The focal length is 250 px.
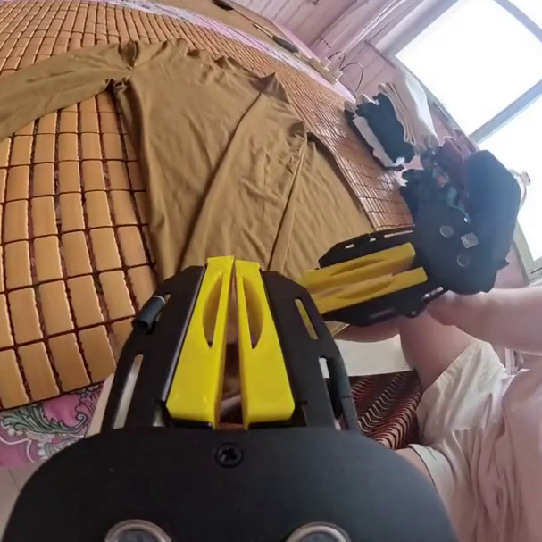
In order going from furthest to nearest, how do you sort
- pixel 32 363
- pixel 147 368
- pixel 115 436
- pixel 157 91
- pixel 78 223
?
pixel 157 91, pixel 78 223, pixel 32 363, pixel 147 368, pixel 115 436

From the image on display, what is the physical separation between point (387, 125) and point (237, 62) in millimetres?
565

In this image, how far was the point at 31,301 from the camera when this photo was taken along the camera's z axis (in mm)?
127

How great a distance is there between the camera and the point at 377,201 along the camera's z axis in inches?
24.88

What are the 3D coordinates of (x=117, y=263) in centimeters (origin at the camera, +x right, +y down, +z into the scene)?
(-12.5, -0.5, 18.0)

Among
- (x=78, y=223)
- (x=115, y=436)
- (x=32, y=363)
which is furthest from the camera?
(x=78, y=223)

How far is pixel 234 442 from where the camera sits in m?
0.049

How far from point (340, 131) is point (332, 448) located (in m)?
0.864

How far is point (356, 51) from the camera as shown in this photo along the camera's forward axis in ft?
4.927

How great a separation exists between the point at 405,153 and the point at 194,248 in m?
0.886

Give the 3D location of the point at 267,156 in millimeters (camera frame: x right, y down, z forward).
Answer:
(-3, -180, 372)

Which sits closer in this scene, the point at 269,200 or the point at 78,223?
the point at 78,223

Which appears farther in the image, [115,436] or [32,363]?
[32,363]

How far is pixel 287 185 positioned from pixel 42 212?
32.6cm

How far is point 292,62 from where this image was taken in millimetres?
866

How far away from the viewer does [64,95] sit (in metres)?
0.177

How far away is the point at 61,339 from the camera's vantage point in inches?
5.24

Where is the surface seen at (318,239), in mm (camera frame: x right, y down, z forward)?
(71, -46, 371)

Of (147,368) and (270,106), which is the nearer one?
(147,368)

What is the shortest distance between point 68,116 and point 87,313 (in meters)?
0.226

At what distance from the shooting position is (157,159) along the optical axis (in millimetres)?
242

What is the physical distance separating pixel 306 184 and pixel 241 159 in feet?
0.456

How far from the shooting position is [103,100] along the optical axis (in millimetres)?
224
